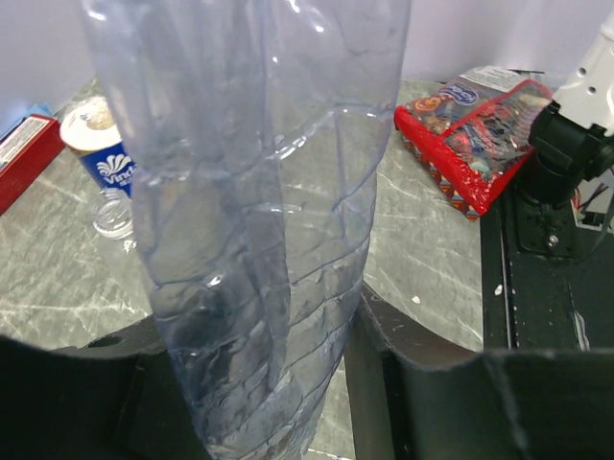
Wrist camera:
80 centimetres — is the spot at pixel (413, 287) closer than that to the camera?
yes
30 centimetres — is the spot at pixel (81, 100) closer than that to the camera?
no
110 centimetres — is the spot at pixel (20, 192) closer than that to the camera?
yes
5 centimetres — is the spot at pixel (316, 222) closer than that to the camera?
no
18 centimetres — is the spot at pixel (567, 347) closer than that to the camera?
no
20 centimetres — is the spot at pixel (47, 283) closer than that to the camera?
no
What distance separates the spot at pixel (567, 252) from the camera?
44.2 centimetres
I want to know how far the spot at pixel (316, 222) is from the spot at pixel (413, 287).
37.4 centimetres
